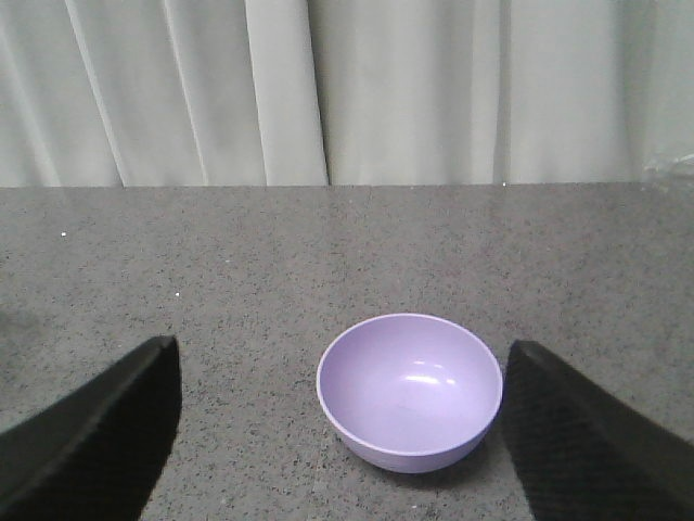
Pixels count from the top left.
Going by depth from the camera, is the round plastic bowl the nearer one relative to pixel 655,22? yes
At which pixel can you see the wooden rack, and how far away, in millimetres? The camera can't see the wooden rack from here.
